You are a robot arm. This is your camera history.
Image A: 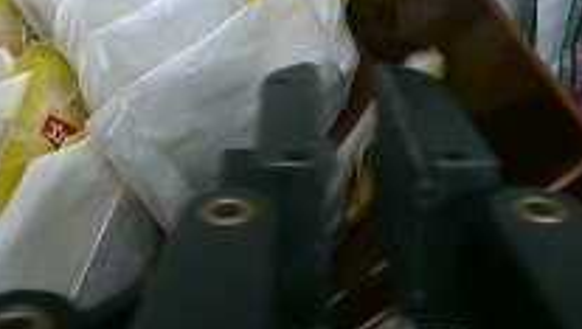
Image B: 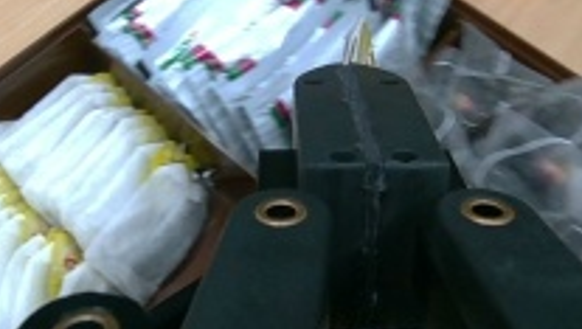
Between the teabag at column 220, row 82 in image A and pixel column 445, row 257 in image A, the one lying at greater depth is the teabag at column 220, row 82 in image A.
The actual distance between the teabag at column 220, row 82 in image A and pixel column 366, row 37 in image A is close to 44 mm.
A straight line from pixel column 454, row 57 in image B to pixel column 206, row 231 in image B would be 139 mm long.
